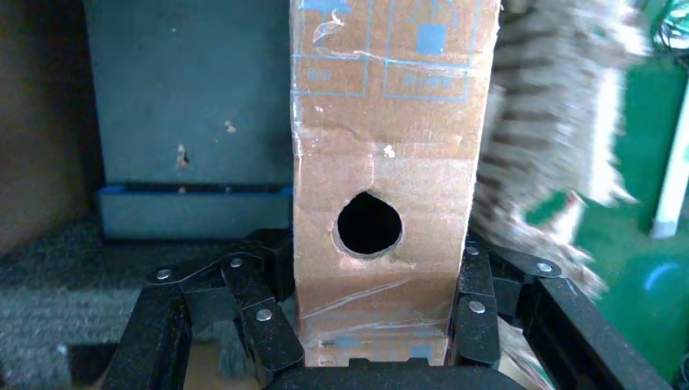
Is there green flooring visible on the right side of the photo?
Yes, there is a green surface on the right.

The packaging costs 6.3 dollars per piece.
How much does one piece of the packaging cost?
6.3 dollars

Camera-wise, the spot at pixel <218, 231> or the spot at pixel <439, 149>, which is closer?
the spot at pixel <439, 149>

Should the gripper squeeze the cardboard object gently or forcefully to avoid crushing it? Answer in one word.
Gently

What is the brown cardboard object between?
The two black gripper fingers

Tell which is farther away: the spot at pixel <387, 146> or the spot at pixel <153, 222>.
the spot at pixel <153, 222>

